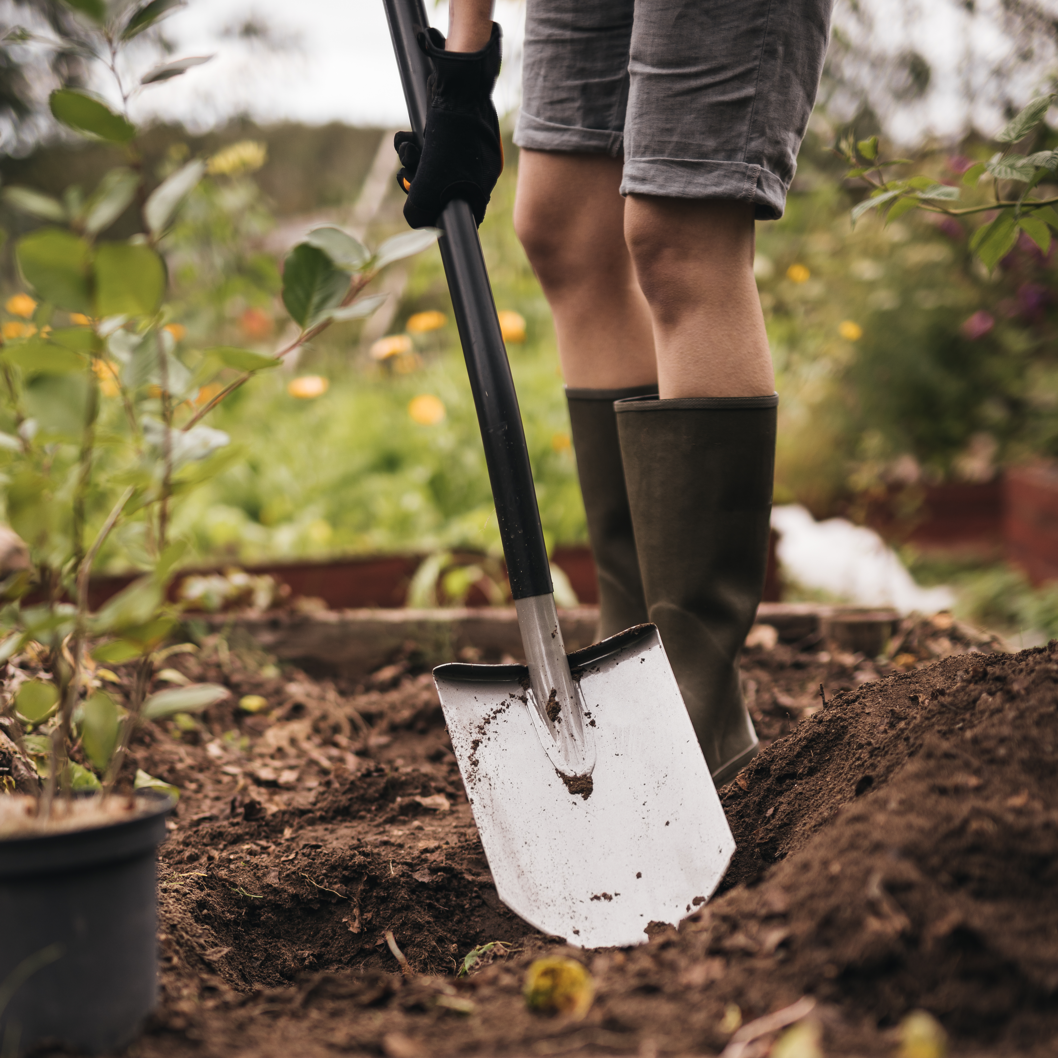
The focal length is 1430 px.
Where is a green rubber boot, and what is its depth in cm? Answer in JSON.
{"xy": [705, 547], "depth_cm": 123.5}
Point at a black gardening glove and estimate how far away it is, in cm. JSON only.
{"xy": [453, 134], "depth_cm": 121.8}
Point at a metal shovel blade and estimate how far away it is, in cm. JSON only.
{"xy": [602, 815], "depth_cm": 111.9}
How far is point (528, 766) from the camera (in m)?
1.16
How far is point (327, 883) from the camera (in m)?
1.15
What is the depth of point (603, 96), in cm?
132.4
